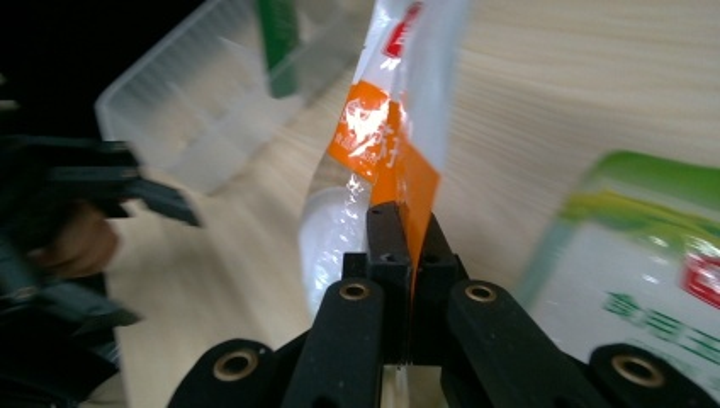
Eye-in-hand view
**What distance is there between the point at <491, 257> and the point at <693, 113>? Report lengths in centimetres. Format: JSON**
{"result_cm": 12.8}

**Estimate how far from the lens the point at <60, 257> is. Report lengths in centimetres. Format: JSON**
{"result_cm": 22.3}

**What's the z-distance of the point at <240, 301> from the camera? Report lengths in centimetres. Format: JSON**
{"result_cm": 26.1}

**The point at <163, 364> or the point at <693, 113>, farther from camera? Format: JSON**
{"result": "point at <163, 364>"}

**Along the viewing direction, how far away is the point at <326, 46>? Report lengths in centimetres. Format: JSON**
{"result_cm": 34.0}

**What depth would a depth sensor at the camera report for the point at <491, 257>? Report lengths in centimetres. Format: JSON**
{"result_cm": 19.6}

